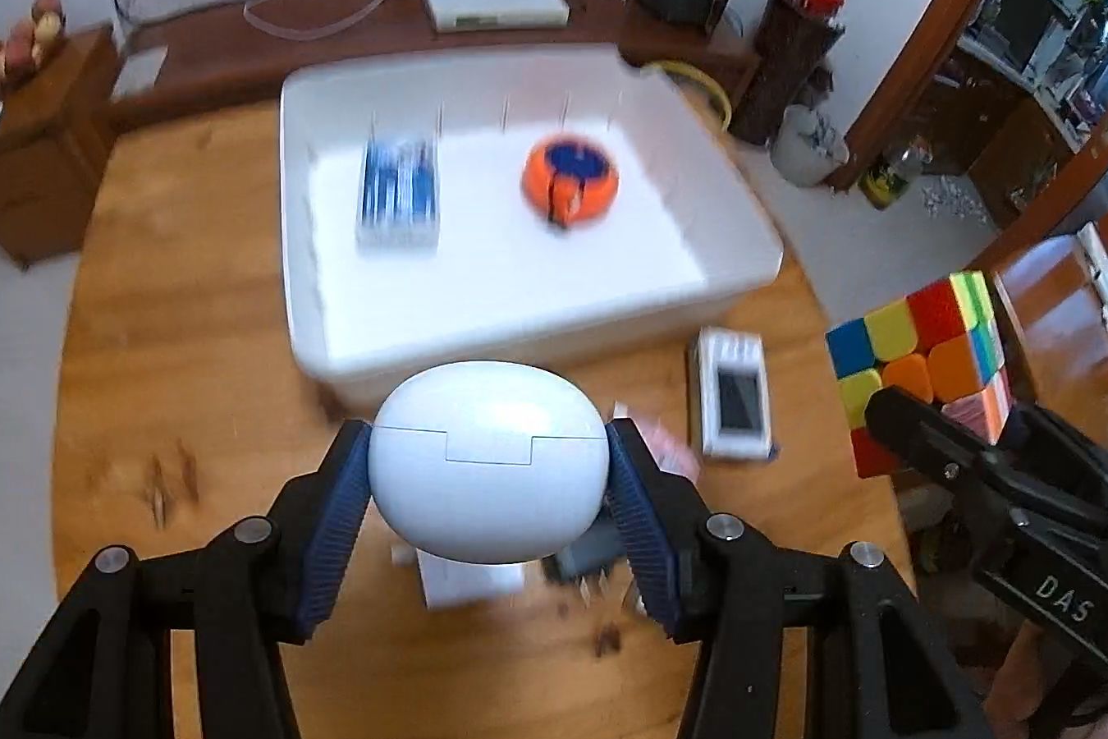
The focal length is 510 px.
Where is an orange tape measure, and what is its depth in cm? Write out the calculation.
Pixel: (570, 178)
Edges: (527, 158), (610, 205)
Size in pixels = √((610 − 527)² + (205 − 158)²) = 95 px
Actual size ≈ 7.3 cm
Depth = focal length × actual size ÷ size in pixels = 510 × 7.3 ÷ 95 = 39.2 cm
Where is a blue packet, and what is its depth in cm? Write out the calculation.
Pixel: (399, 189)
Edges: (362, 192), (436, 193)
Size in pixels = √((436 − 362)² + (193 − 192)²) = 74 px
Actual size ≈ 5.4 cm
Depth = focal length × actual size ÷ size in pixels = 510 × 5.4 ÷ 74 = 37.2 cm
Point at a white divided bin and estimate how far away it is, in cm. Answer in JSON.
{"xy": [647, 263], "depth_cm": 38.4}
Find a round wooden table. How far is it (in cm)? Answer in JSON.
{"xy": [171, 410], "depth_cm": 28.8}
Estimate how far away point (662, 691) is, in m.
0.231
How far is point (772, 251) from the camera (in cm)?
30.1
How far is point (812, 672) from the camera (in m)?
0.051
